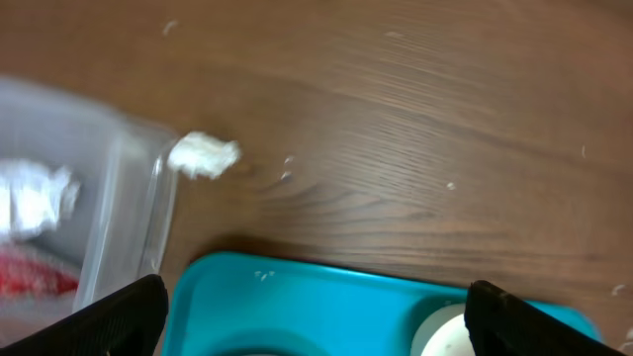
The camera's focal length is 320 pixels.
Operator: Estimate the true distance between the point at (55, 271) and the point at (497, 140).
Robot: 422 mm
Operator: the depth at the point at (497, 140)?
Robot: 324 mm
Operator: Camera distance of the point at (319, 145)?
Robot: 313 mm
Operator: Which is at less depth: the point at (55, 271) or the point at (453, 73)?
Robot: The point at (55, 271)
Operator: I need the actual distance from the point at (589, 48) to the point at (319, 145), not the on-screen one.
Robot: 299 mm
